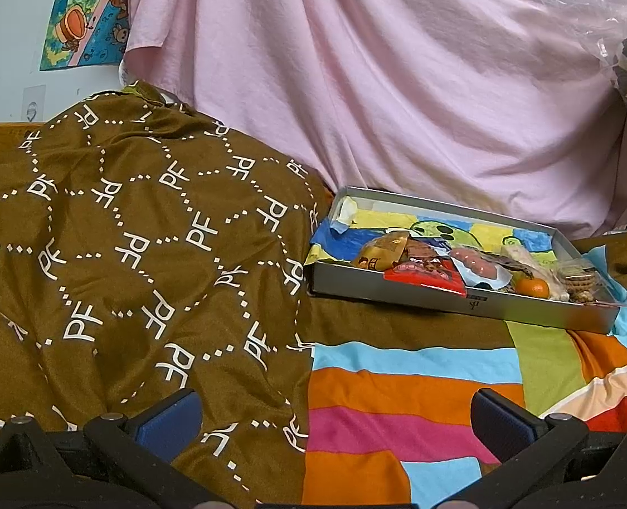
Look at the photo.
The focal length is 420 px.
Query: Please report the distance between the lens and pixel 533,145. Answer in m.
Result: About 0.573 m.
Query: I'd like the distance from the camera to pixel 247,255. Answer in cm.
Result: Somewhere near 36.4 cm.
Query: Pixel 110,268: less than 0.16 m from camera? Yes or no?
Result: No.
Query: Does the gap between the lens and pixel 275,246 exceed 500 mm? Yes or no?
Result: No.
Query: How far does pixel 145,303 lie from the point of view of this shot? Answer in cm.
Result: Looks like 29.8 cm.
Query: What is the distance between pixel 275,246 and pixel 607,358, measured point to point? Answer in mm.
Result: Looks like 350 mm.
